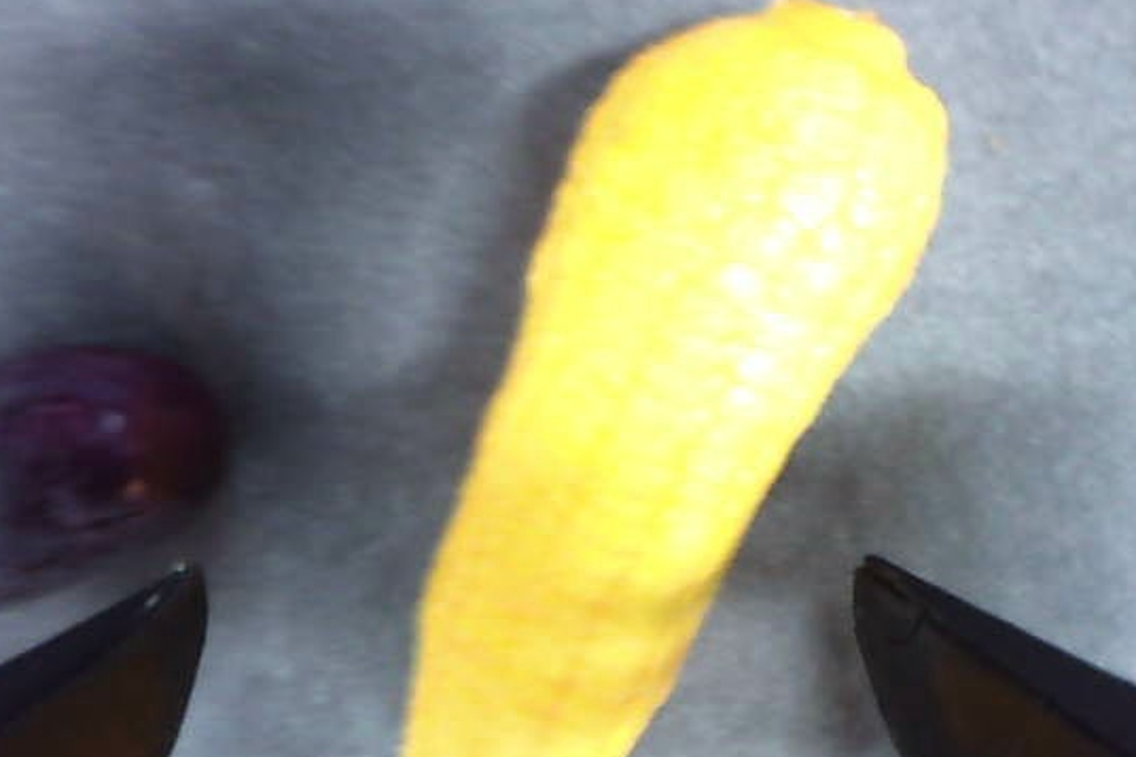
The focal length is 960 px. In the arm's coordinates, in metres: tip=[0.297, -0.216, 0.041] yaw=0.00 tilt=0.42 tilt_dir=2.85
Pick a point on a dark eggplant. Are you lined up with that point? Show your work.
Dark eggplant: pixel (41, 459)
Spot straight below the gripper: (532, 594)
Error right in the image ≈ -0.080 m
Error up in the image ≈ 0.013 m
Image right, in the arm's axes = (cos(yaw), sin(yaw)) = (cos(0.00), sin(0.00)) = (1.000, 0.000)
Image up, in the arm's axes = (-sin(yaw), cos(yaw)) = (0.000, 1.000)
Move = error right · image right + error up · image up = -0.080 · (1.000, 0.000) + 0.013 · (0.000, 1.000) = (-0.080, 0.013) m
Target = tip + move = (0.297, -0.216) + (-0.080, 0.013) = (0.217, -0.203) m
Distance to move = √((-0.080)² + 0.013²) = 0.081 m
Lined up (within 0.02 m)? 0.081 ≥ 0.02, so no
